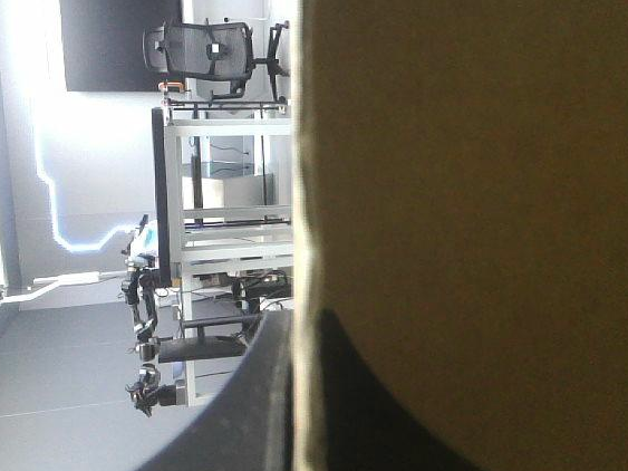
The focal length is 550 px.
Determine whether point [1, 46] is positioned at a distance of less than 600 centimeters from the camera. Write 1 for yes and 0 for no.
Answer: 1
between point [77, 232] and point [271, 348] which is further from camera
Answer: point [77, 232]
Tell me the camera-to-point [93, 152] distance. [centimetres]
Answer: 362
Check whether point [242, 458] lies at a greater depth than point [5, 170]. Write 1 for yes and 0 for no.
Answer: 0
